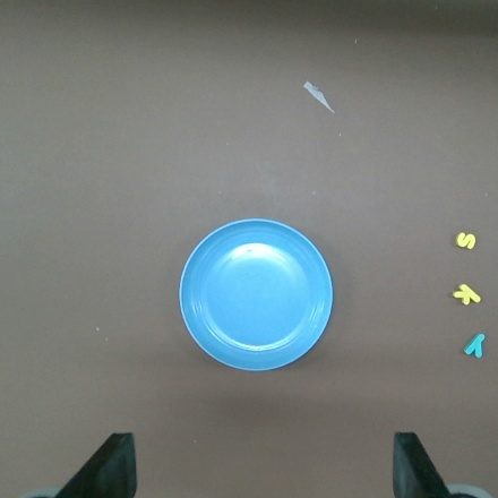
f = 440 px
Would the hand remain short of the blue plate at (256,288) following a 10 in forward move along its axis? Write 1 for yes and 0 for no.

1

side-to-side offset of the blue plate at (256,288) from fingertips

left: 1.6 in

